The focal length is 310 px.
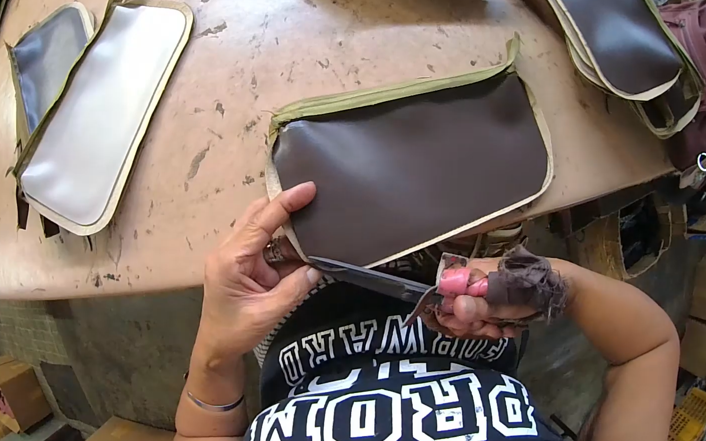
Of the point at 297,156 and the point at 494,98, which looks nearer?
the point at 297,156

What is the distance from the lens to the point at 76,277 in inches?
8.07

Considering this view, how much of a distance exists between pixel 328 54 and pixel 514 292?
0.691ft

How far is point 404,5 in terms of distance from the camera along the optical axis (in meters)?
0.212

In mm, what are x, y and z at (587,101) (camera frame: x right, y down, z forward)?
(241, -114, 225)

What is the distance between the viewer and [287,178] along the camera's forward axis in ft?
0.612

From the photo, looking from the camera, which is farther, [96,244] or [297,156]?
[96,244]

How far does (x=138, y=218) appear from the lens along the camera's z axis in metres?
0.210

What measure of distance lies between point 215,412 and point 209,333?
0.379ft

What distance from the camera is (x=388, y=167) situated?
0.199 m

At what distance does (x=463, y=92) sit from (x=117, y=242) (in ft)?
1.024

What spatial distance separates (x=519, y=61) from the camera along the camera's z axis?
22.2 cm

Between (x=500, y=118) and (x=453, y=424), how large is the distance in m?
0.226

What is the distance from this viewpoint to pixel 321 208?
18.8 cm

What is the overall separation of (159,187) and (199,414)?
209mm

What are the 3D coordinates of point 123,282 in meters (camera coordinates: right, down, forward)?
(-0.199, 0.058, 0.211)

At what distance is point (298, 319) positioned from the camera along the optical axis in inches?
13.03

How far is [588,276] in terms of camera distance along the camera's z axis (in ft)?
0.604

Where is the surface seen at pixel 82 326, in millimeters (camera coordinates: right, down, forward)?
(-1208, 511, 927)

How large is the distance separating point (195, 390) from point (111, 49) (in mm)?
316

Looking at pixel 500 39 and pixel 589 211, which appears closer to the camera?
pixel 500 39
